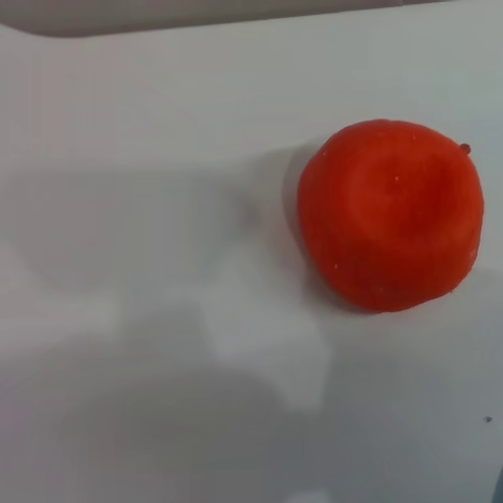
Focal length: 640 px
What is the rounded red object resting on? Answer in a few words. A smooth white surface
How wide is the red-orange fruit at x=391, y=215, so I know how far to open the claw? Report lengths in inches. About 3.0in.
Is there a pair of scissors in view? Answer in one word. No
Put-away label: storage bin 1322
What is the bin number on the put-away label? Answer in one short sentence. The bin number is 1322.
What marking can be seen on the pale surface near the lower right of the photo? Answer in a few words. A small dark speck
